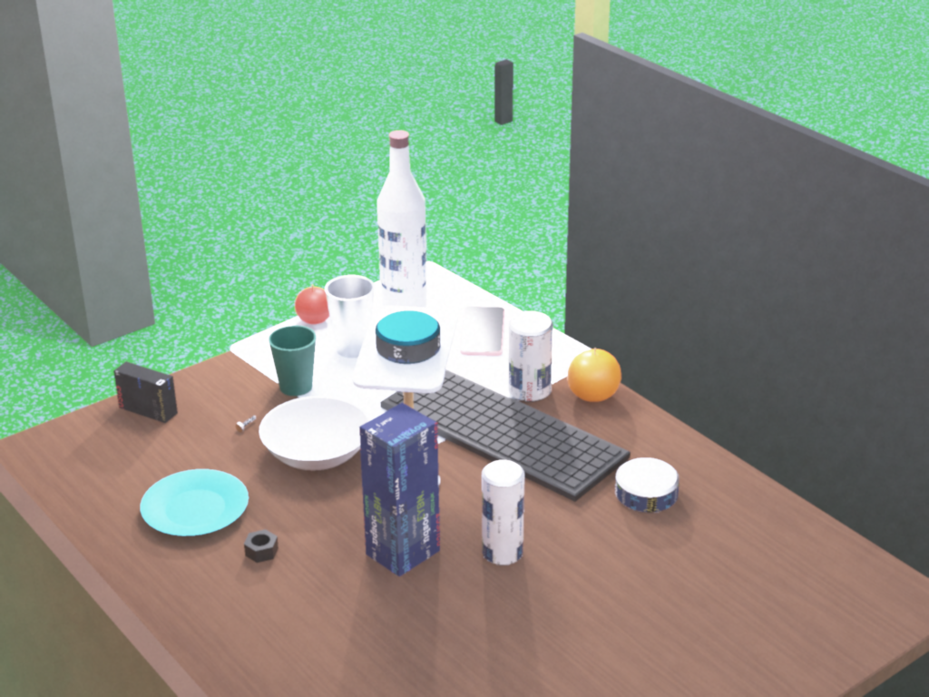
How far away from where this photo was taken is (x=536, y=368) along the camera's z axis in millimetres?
2280

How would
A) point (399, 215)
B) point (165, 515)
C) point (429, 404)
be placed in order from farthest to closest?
point (399, 215) > point (429, 404) > point (165, 515)

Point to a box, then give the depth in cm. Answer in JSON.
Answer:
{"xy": [400, 488], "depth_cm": 191.4}

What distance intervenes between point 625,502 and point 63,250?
2300 mm

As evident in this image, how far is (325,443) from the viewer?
2.224 meters

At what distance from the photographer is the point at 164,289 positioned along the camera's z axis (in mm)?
4310

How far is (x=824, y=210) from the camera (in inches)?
90.99

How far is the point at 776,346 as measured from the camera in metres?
2.495

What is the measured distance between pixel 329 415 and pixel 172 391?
23.5 cm

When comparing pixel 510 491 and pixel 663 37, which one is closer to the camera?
pixel 510 491

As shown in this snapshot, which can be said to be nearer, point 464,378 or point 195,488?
point 195,488

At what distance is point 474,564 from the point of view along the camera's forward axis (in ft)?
6.570

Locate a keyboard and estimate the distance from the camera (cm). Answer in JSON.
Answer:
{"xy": [516, 436], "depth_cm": 221.2}

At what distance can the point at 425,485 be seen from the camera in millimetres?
1948

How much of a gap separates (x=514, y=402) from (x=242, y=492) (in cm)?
43.0

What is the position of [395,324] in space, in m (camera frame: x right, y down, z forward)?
(-0.089, -0.031, 2.004)

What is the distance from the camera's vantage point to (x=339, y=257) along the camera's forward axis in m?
4.456

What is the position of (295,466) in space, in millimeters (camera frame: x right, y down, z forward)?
(-233, 162, 2142)

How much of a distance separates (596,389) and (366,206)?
8.353 feet
